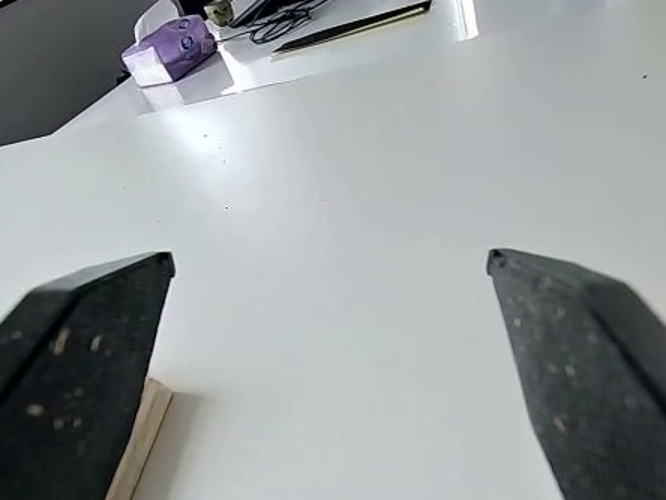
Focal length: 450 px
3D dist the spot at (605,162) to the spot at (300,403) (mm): 194
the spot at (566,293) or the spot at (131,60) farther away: spot at (131,60)
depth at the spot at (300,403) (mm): 198
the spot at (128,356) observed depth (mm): 84
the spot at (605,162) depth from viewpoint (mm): 234
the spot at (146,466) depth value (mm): 205
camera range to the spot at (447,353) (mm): 189
